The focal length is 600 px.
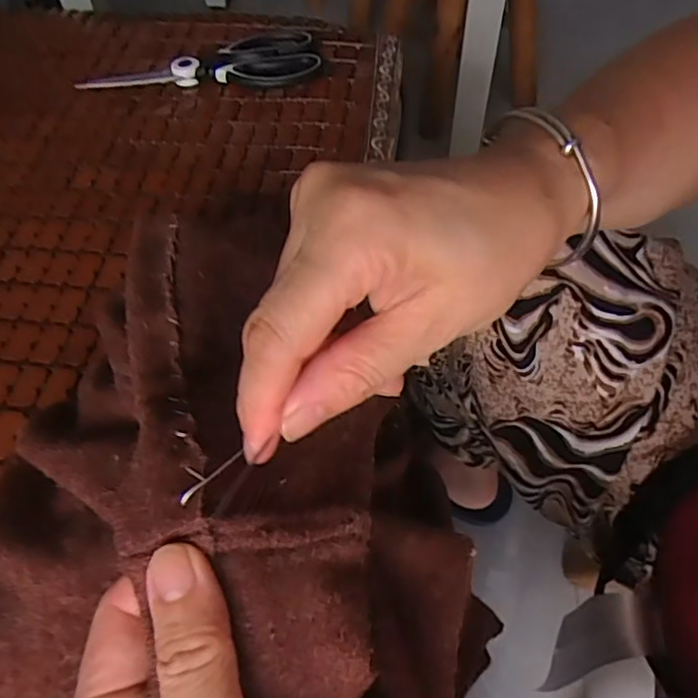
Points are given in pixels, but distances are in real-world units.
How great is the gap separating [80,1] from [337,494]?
0.969 meters

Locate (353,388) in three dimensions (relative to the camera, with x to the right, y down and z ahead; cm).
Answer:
(0.1, 1.2, 18.3)

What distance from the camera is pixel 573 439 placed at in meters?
0.422

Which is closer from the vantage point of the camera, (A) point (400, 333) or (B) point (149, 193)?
(A) point (400, 333)

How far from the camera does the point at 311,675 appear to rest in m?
0.170

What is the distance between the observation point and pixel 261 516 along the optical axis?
0.179m

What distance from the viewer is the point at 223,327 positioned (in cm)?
25.8

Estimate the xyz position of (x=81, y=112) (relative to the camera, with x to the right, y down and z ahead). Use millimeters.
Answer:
(-215, -190, 487)

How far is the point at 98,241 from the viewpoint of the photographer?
15.91 inches

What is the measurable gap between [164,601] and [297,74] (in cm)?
44.0

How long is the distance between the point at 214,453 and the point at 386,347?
0.064m

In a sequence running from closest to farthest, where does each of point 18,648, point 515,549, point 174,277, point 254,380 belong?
point 254,380 → point 18,648 → point 174,277 → point 515,549

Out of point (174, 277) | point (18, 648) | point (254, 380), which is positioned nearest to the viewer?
point (254, 380)

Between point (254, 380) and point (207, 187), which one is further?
point (207, 187)

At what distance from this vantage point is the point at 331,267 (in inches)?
6.39

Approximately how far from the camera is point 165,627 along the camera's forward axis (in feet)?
0.520

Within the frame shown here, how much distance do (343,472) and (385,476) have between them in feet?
0.191

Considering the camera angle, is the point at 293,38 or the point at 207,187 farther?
the point at 293,38

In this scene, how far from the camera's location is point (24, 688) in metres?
0.203

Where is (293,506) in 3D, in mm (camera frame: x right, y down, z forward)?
(-17, 49, 188)

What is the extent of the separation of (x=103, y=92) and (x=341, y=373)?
1.397 feet

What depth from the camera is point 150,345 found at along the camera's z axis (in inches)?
9.93

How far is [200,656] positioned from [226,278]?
0.170 meters
